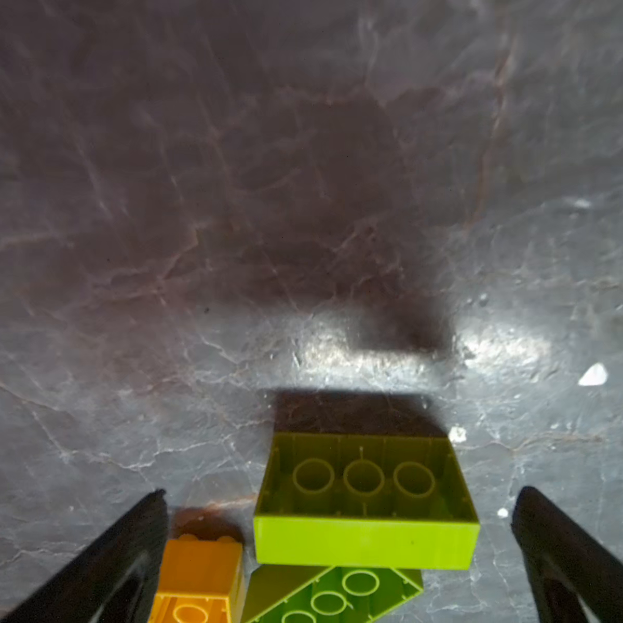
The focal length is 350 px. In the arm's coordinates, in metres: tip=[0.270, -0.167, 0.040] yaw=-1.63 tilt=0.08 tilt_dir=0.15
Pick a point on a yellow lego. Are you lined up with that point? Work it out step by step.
Yellow lego: pixel (201, 574)
Where the gripper would land: (339, 432)
Gap right in the image ~ -0.051 m
Gap up in the image ~ -0.052 m
Image right, in the arm's axes = (cos(yaw), sin(yaw)) = (cos(-1.63), sin(-1.63)) = (-0.059, -0.998)
Image up, in the arm's axes = (-sin(yaw), cos(yaw)) = (0.998, -0.059)
Move = gap right * image right + gap up * image up = -0.051 * (-0.059, -0.998) + (-0.052) * (0.998, -0.059) = (-0.049, 0.054) m
New position = tip + move = (0.270, -0.167) + (-0.049, 0.054) = (0.221, -0.113) m
Length of the move = sqrt((-0.049)**2 + 0.054**2) = 0.073 m
Lined up (within 0.02 m)? 0.073 >= 0.02, so no
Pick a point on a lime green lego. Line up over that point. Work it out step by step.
Lime green lego: pixel (364, 500)
Where the gripper would land: (339, 432)
Gap right in the image ~ 0.007 m
Gap up in the image ~ -0.007 m
Image right, in the arm's axes = (cos(yaw), sin(yaw)) = (cos(-1.63), sin(-1.63)) = (-0.059, -0.998)
Image up, in the arm's axes = (-sin(yaw), cos(yaw)) = (0.998, -0.059)
Move = gap right * image right + gap up * image up = 0.007 * (-0.059, -0.998) + (-0.007) * (0.998, -0.059) = (-0.007, -0.007) m
New position = tip + move = (0.270, -0.167) + (-0.007, -0.007) = (0.263, -0.174) m
Length of the move = sqrt((-0.007)**2 + (-0.007)**2) = 0.010 m
Lined up before moving (within 0.02 m)? 0.010 < 0.02, so yes
